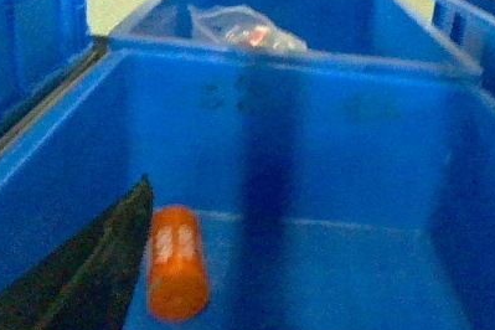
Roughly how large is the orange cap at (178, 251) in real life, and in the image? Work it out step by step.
Physical span: about 9.6 cm
Edge pixels: (178, 205), (178, 320)
Span in the image = 320 - 205 = 115 px
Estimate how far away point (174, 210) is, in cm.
42.7
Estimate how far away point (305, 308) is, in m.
0.392
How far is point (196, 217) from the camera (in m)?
0.464
